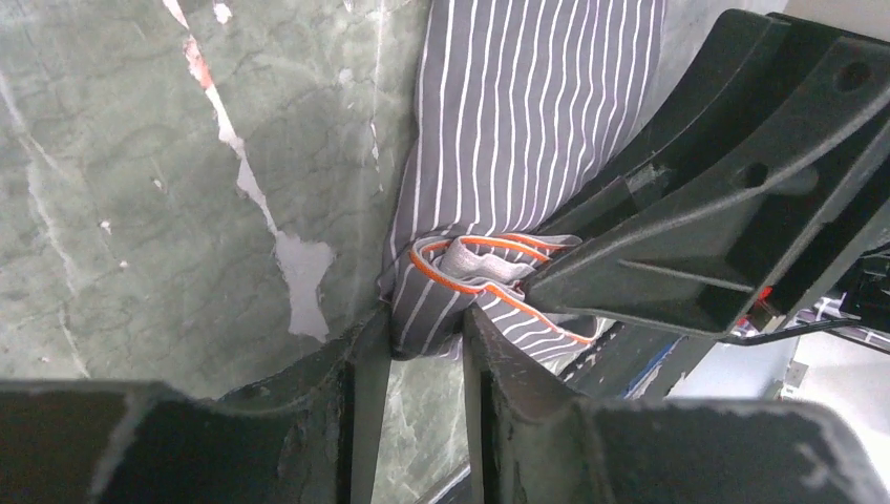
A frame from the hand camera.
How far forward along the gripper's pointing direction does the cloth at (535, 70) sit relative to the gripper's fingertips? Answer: About 6.3 centimetres, forward only.
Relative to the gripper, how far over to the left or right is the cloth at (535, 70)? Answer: 3.6 centimetres to the right.
